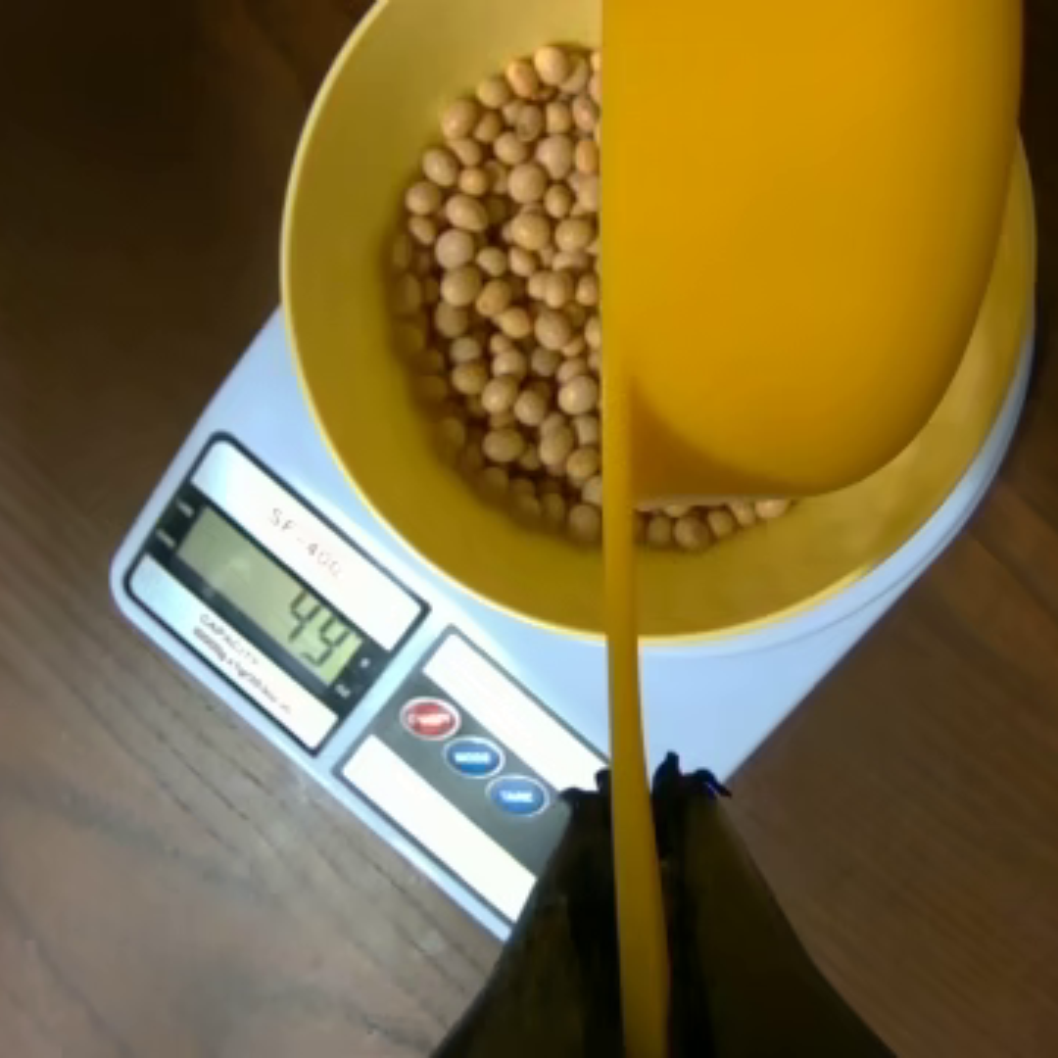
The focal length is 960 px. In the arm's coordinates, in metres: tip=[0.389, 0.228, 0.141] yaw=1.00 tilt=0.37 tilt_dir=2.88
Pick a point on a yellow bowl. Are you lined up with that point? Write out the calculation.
Yellow bowl: at (695, 603)
Going straight down, the gripper lands at: (683, 635)
Gap right in the image: about 0.005 m
Gap up in the image: about 0.015 m
Image right, in the arm's axes = (cos(yaw), sin(yaw)) = (cos(1.00), sin(1.00)) = (0.540, 0.841)
Image up, in the arm's axes = (-sin(yaw), cos(yaw)) = (-0.841, 0.540)
Move = gap right * image right + gap up * image up = 0.005 * (0.540, 0.841) + 0.015 * (-0.841, 0.540) = (-0.010, 0.012) m
Goal = tip + move = (0.389, 0.228) + (-0.010, 0.012) = (0.379, 0.240) m
Distance to move = sqrt((-0.010)^2 + 0.012^2) = 0.016 m
Lined up (within 0.02 m)? 0.016 < 0.02, so yes
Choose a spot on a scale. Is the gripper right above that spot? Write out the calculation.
Scale: at (421, 695)
Going straight down, the gripper lands at: (683, 635)
Gap right in the image: about -0.064 m
Gap up in the image: about -0.019 m
Image right, in the arm's axes = (cos(yaw), sin(yaw)) = (cos(1.00), sin(1.00)) = (0.540, 0.841)
Image up, in the arm's axes = (-sin(yaw), cos(yaw)) = (-0.841, 0.540)
Move = gap right * image right + gap up * image up = -0.064 * (0.540, 0.841) + (-0.019) * (-0.841, 0.540) = (-0.019, -0.064) m
Goal = tip + move = (0.389, 0.228) + (-0.019, -0.064) = (0.370, 0.164) m
Distance to move = sqrt((-0.019)^2 + (-0.064)^2) = 0.067 m
Lined up (within 0.02 m)? 0.067 >= 0.02, so no
